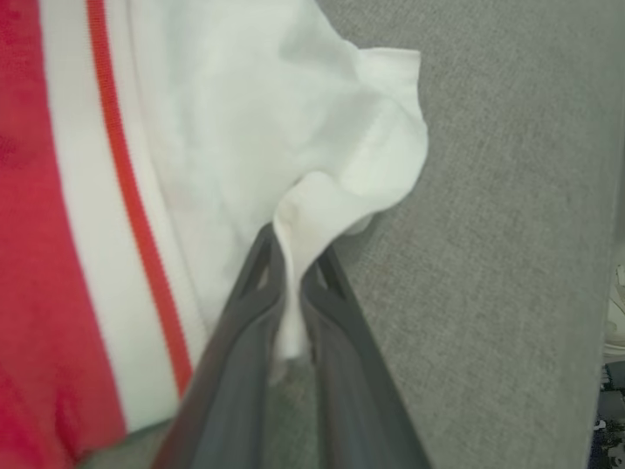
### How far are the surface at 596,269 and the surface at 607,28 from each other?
16.4 cm

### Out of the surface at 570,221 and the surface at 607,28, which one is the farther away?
The surface at 607,28

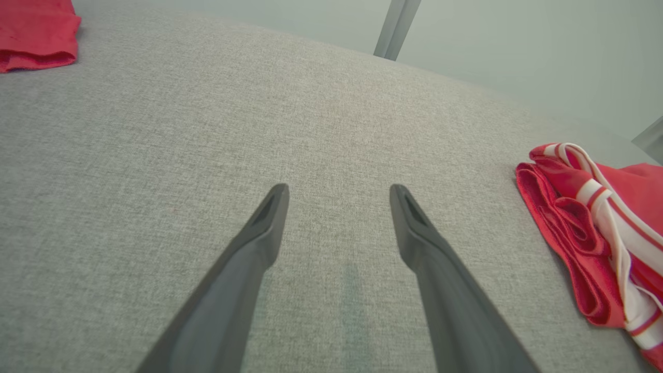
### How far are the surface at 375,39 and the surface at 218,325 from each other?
71.8 cm

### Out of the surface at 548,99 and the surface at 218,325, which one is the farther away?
The surface at 548,99

